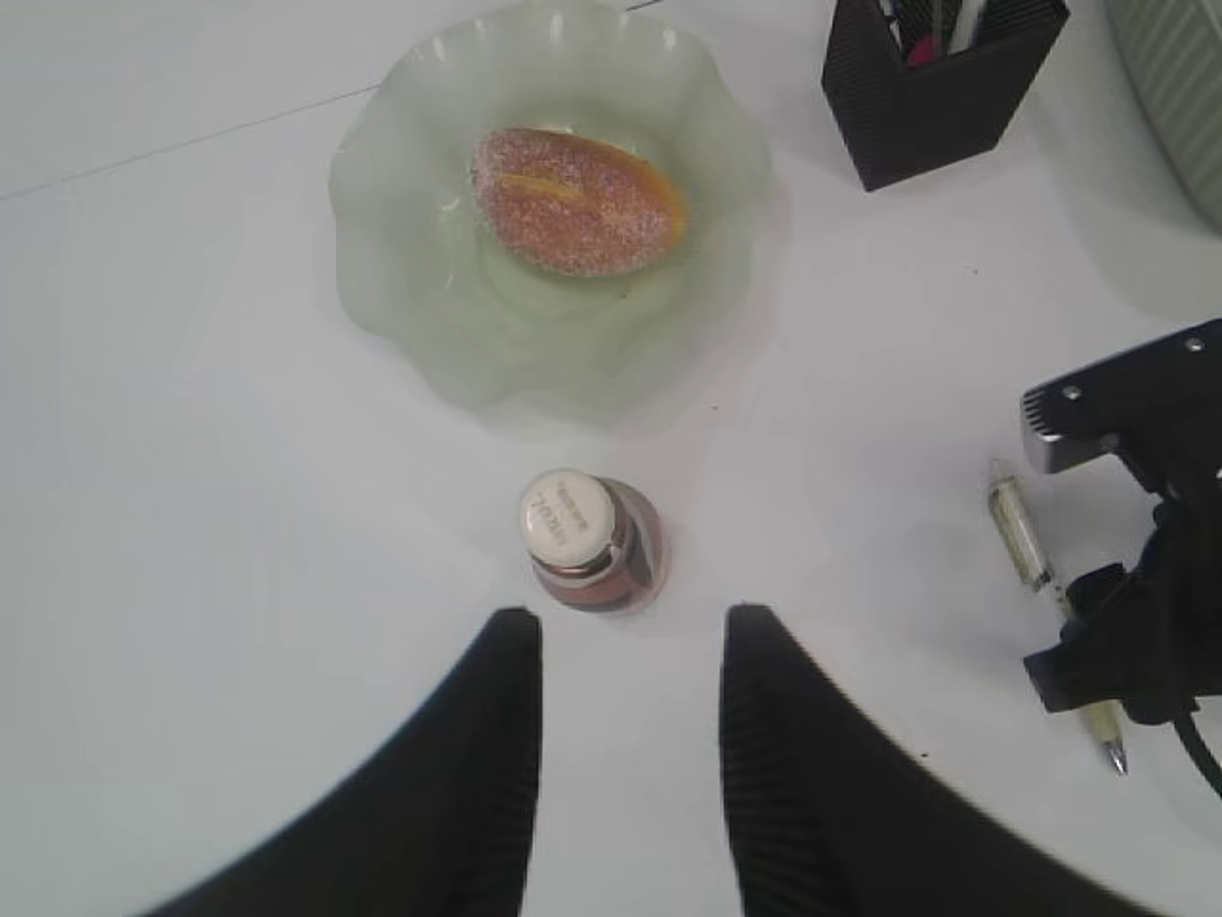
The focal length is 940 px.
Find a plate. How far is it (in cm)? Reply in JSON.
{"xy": [382, 247], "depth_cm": 47.9}
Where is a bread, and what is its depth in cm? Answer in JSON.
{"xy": [579, 199], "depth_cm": 44.8}
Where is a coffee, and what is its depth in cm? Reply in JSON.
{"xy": [590, 545], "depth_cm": 31.0}
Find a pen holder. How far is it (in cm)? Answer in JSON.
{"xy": [936, 106], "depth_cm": 43.0}
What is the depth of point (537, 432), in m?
0.488
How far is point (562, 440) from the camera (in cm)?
48.6
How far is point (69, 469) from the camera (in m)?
0.512
